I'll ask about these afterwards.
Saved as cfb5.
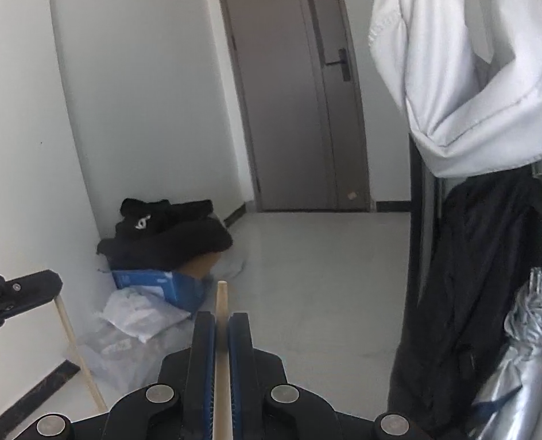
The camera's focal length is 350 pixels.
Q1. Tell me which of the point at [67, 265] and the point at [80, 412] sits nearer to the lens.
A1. the point at [80, 412]

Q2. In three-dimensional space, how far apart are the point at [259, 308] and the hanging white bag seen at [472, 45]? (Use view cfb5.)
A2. 135.0 cm

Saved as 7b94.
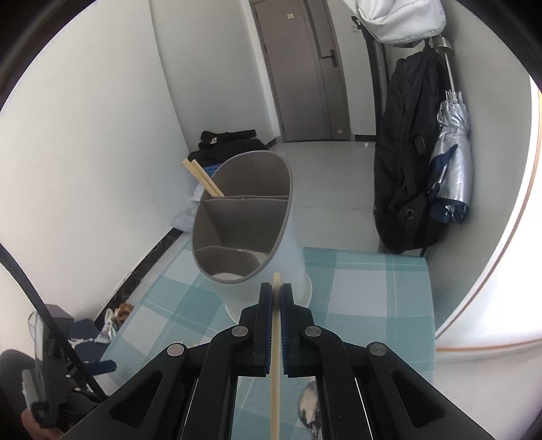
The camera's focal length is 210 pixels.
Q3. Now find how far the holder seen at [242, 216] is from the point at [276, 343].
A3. 13.3 cm

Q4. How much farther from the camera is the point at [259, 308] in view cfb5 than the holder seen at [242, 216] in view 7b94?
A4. 127.7 cm

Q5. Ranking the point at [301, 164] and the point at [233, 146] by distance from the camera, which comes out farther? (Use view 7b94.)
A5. the point at [301, 164]

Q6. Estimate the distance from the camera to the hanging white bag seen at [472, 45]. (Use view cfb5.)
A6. 28.1 cm

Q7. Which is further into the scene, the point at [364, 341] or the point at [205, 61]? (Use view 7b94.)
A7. the point at [205, 61]

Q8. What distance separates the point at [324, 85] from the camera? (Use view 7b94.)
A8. 181.6 cm

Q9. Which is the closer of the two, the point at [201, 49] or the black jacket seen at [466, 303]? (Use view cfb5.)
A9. the black jacket seen at [466, 303]

